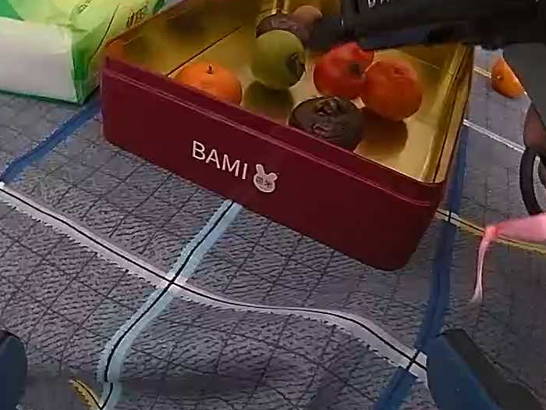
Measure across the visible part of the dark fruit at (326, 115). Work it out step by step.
Real size ≈ 3.8 cm
Edge pixels: (298, 103), (364, 131)
Apparent size = √((364 - 298)² + (131 - 103)²) = 72 px
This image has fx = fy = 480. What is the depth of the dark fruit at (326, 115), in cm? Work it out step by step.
Distance from the camera = focal length × real size / apparent size = 480 × 3.8 / 72 = 25.3 cm
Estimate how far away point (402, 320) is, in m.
0.167
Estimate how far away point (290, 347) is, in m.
0.155
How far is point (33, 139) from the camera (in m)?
0.245
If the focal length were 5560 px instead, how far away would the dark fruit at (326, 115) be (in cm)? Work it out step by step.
Distance from the camera = focal length × real size / apparent size = 5560 × 3.8 / 72 = 293.4 cm
